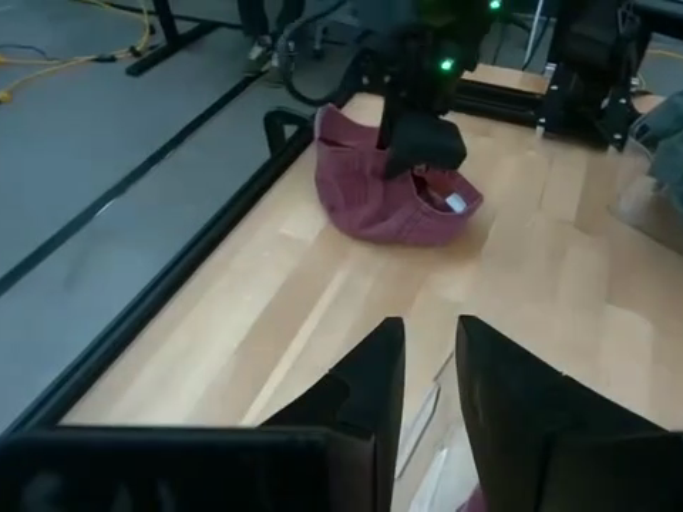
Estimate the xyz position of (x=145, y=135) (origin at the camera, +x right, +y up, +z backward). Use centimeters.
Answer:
(-93.8, 58.1, -233.5)

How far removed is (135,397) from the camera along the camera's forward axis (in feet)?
1.437

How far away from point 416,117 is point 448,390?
252mm

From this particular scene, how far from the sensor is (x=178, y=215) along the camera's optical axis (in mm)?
1920

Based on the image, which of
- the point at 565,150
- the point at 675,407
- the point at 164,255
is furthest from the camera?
the point at 164,255

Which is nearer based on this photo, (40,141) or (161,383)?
(161,383)

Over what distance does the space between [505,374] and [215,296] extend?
1.538 ft

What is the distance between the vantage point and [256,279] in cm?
52.4

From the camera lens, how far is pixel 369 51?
0.407 meters

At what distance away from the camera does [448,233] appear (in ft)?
1.671

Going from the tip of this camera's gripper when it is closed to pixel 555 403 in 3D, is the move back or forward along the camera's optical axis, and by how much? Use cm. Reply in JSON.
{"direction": "back", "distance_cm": 4.4}

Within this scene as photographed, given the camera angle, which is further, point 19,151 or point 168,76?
point 168,76

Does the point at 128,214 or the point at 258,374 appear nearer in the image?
the point at 258,374

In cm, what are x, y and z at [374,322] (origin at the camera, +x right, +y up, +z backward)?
(3.5, -6.8, -47.2)

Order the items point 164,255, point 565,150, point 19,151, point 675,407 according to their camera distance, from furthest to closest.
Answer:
point 19,151, point 164,255, point 565,150, point 675,407

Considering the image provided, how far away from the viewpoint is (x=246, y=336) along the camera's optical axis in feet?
1.555

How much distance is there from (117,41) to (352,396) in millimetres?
3598

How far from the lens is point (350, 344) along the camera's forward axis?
457 millimetres

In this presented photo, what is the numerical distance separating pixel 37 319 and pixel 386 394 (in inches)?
72.85

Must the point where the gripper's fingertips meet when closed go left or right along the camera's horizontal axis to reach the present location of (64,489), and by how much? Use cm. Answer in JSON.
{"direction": "left", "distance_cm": 4.3}

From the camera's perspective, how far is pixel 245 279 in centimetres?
52.6

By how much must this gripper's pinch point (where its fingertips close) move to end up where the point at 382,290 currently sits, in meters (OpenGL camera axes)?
(0.023, -0.018, -0.391)

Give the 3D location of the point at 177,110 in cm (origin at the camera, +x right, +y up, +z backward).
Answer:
(-83.9, 75.2, -247.7)

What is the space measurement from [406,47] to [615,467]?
405 mm

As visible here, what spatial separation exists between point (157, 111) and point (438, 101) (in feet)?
7.807

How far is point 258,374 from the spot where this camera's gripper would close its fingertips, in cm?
36.1

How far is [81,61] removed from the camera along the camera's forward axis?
2.925 m
